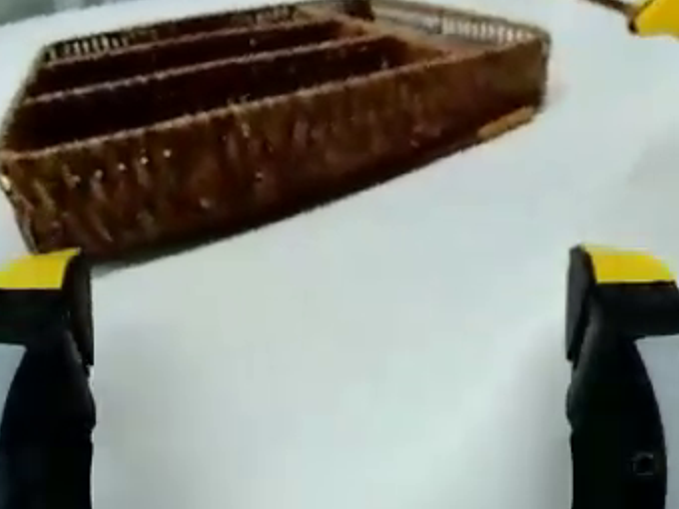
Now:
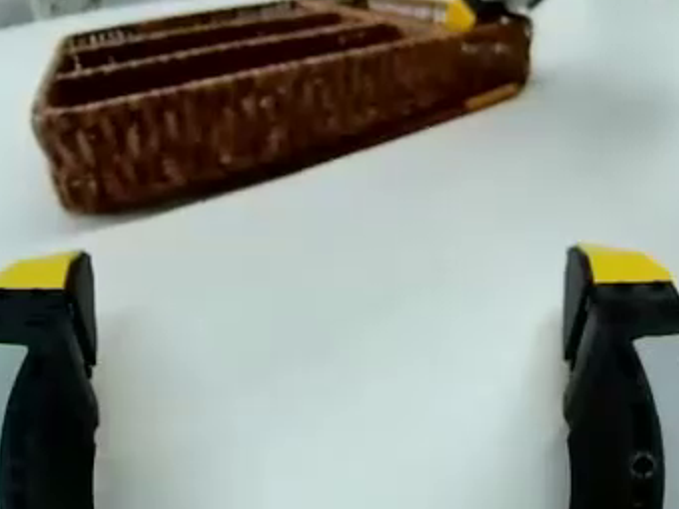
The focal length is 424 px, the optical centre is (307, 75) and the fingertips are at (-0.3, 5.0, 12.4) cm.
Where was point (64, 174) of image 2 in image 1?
[28, 221]
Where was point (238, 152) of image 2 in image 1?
[222, 198]
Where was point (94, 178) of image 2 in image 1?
[61, 228]
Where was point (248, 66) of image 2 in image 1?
[228, 101]
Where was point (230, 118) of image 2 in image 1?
[210, 161]
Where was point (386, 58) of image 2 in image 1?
[389, 86]
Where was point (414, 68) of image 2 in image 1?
[421, 95]
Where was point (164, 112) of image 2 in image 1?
[132, 158]
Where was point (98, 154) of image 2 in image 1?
[61, 203]
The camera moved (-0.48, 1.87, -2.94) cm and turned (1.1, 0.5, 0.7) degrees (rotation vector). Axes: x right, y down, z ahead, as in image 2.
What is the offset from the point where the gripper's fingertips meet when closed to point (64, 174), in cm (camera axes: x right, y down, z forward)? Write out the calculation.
In image 1: (28, 221)
Lens distortion: too large to triangulate
Estimated depth ≈ 16.6 cm
Right of the camera ≈ -11.1 cm
Down from the camera ≈ 4.5 cm
Offset = (right, down, depth) - fingertips = (-11.1, 4.5, 16.6) - (-0.3, 5.0, 12.4) = (-10.8, -0.5, 4.2) cm
Between the fingers? no
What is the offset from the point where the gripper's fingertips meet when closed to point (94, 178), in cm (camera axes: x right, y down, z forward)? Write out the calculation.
In image 1: (61, 228)
Lens distortion: too large to triangulate
Estimated depth ≈ 16.9 cm
Right of the camera ≈ -9.6 cm
Down from the camera ≈ 4.6 cm
Offset = (right, down, depth) - fingertips = (-9.6, 4.6, 16.9) - (-0.3, 5.0, 12.4) = (-9.3, -0.4, 4.5) cm
Between the fingers? no
